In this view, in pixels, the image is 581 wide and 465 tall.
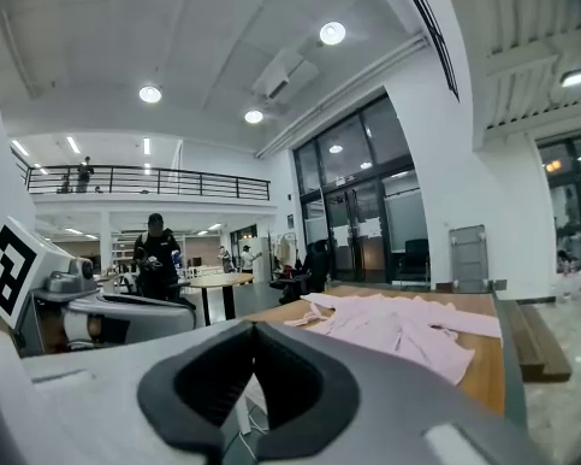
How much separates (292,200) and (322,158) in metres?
1.637

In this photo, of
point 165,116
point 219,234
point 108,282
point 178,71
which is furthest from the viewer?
point 219,234

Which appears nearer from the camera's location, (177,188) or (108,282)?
(108,282)

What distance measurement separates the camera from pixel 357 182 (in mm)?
4635

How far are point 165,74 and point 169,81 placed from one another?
25.3 cm

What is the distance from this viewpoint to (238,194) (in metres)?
5.849

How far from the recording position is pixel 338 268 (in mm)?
5167

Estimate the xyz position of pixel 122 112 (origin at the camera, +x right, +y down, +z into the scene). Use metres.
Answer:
(-4.418, -3.374, 3.068)

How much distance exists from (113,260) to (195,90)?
5.193 meters

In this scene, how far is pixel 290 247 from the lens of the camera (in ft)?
19.736

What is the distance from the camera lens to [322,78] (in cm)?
420.4

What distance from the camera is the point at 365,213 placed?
4581 millimetres

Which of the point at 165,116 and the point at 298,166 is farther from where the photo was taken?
the point at 298,166

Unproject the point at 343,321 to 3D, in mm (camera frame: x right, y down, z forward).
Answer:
(231, 367, 723)

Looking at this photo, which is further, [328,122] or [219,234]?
[219,234]

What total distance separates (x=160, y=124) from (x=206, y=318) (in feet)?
17.556

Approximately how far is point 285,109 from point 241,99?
1.493 meters

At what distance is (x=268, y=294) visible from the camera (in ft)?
13.922

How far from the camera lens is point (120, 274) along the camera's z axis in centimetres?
279.1

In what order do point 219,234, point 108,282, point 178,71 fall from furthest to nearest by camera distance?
point 219,234, point 178,71, point 108,282

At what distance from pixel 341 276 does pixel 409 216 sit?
238.8 centimetres

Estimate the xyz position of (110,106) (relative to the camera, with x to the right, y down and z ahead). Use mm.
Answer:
(-4667, -3511, 2777)

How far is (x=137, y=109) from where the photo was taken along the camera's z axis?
10.986ft
